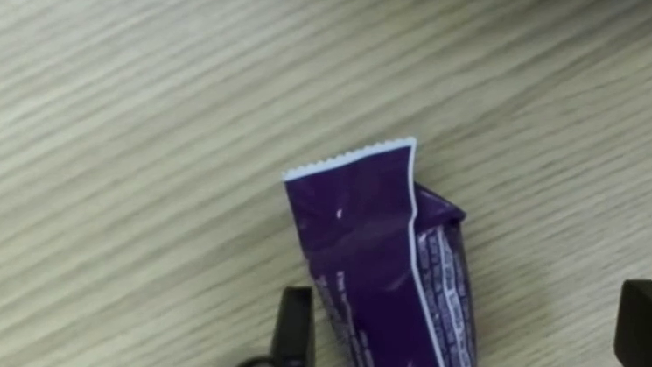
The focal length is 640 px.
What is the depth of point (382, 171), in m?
0.162
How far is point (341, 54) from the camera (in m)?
0.180
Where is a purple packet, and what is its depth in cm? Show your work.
Location: (375, 222)
Edges: (333, 325), (469, 288)
Span in the image = √((469 - 333)² + (325 - 288)²) = 141 px
Actual span ≈ 3.6 cm
Depth = focal length · actual span / span in the image = 640 · 3.6 / 141 = 16.3 cm
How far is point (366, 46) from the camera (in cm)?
18.0
